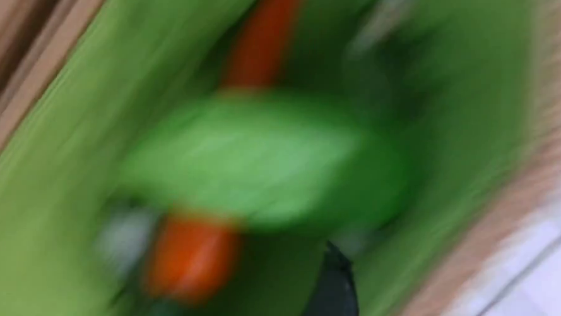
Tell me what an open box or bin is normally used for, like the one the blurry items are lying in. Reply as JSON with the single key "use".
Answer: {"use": "holding or storing things"}
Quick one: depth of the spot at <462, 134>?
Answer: 19.4cm.
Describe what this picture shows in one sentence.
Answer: A very blurry close-up looks down into a green-lined container holding a bright green elongated object lying across something orange-red, with some indistinct grey and dark shapes around them.
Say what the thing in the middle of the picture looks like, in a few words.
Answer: a blurry bright green elongated object
